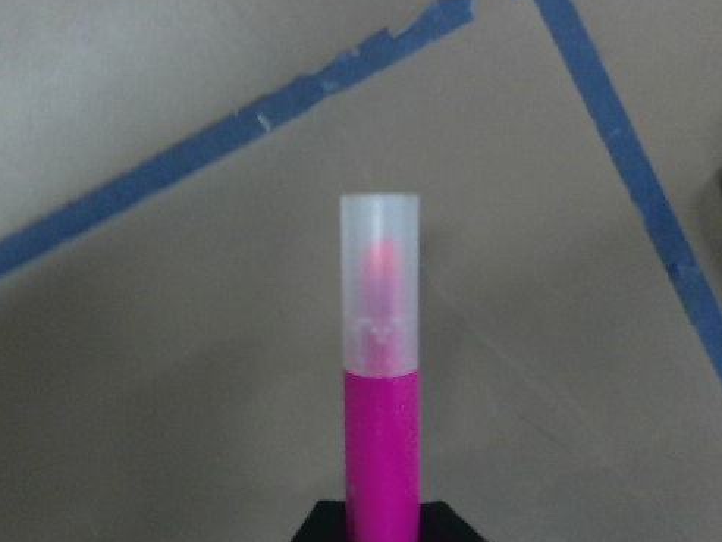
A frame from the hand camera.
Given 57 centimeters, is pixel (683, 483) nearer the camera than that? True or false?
true
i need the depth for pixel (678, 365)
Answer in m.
0.224 meters
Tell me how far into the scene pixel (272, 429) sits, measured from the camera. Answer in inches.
8.3 inches
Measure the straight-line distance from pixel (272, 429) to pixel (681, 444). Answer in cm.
13.4 centimeters
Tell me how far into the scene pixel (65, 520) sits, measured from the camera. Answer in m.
0.207 meters
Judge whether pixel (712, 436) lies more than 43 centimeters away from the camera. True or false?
false
